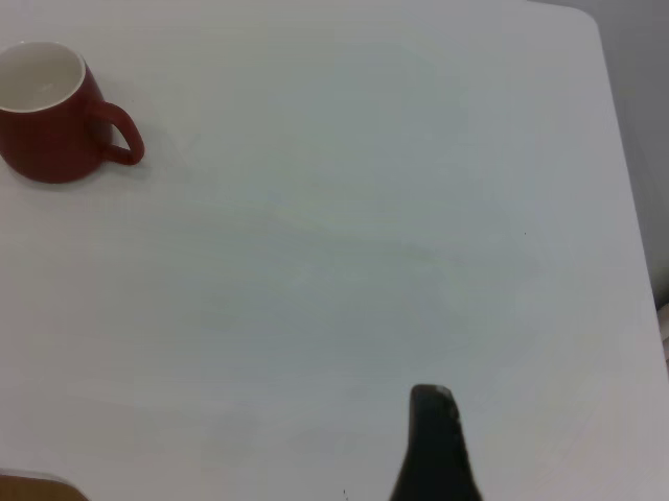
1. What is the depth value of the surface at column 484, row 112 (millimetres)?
638 mm
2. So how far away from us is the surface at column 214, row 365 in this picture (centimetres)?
48.3 cm
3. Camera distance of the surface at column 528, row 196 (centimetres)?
58.9 cm
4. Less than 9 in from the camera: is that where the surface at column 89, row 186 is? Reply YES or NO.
NO
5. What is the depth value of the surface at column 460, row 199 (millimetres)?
580 mm
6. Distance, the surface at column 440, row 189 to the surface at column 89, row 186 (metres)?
0.312 m
